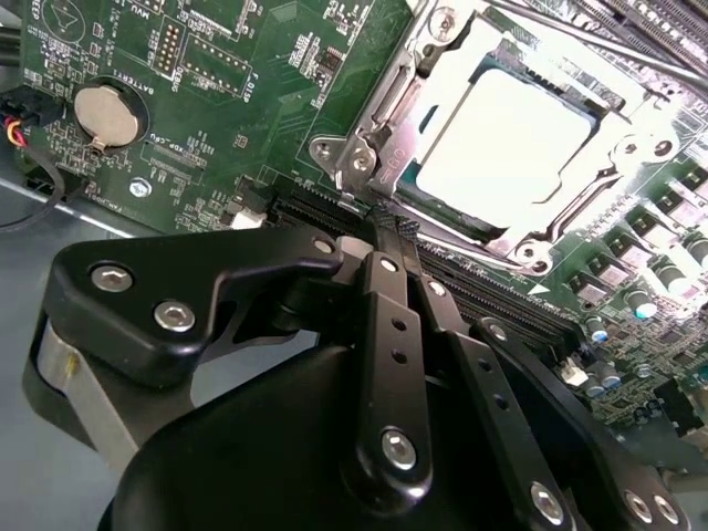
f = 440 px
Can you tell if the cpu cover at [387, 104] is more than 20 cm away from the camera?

no

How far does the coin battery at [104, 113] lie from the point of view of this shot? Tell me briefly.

Roughly 13.8 cm.

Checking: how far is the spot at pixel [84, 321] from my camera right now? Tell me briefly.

Somewhere near 6.7 cm.

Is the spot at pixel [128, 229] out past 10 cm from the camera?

yes

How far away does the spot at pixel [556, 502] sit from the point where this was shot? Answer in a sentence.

It's about 6.5 cm away.

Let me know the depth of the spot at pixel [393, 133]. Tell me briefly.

Estimated at 13.5 cm.

